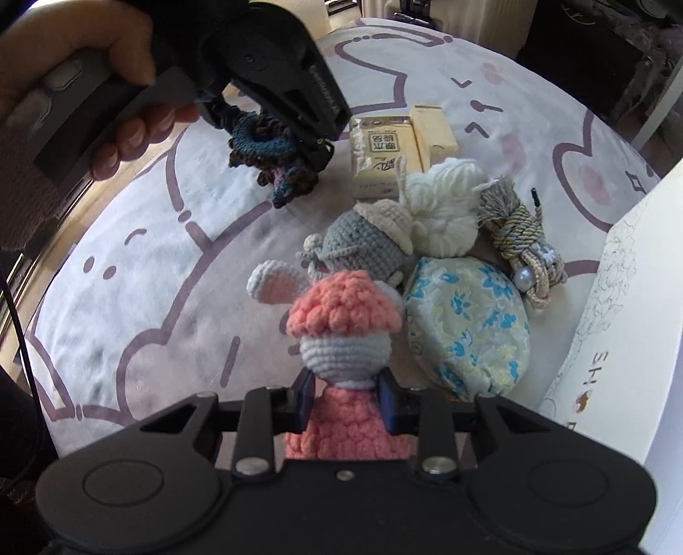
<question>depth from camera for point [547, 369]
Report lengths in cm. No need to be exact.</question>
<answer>approximately 19 cm</answer>
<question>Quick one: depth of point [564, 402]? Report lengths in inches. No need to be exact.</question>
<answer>approximately 6 in</answer>
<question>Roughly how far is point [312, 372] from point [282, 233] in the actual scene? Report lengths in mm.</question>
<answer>approximately 138 mm</answer>
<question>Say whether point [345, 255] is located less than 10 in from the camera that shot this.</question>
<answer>yep</answer>
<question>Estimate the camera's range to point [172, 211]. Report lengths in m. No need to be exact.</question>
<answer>approximately 0.26 m</answer>
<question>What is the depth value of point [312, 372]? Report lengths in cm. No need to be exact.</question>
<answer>approximately 13 cm</answer>
